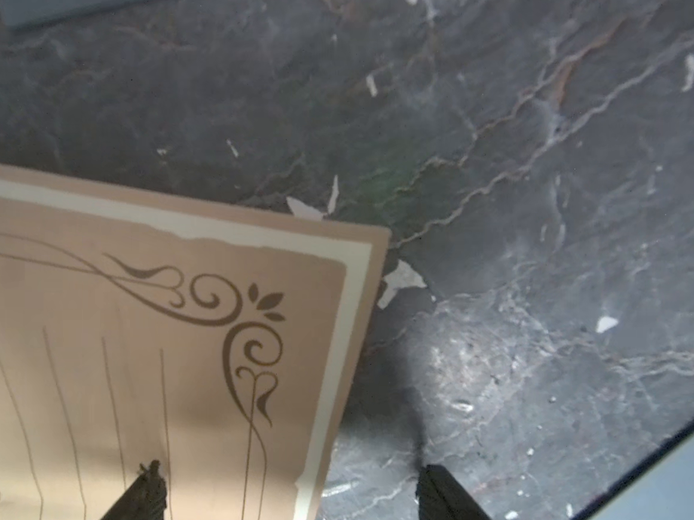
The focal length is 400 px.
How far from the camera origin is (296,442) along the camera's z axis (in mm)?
95

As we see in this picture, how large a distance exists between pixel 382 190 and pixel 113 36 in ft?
0.188

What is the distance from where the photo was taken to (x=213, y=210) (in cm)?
7.9

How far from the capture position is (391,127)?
7.8 centimetres

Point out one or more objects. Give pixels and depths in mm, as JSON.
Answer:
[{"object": "letter paper", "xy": [28, 361], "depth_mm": 83}]

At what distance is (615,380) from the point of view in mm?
97

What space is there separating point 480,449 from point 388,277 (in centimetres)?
4.7

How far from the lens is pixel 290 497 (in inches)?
3.88

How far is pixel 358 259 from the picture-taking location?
0.084m

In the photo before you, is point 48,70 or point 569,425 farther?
point 569,425

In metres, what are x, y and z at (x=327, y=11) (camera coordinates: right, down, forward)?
(-0.004, -0.041, 0.072)

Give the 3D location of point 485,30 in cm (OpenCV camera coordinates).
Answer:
(2.3, -3.8, 7.5)

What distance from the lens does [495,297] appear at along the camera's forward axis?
8.9 centimetres

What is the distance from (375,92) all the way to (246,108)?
2.4cm

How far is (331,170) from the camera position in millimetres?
79

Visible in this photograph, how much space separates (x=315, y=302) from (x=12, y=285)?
0.218ft

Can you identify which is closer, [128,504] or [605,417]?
[128,504]
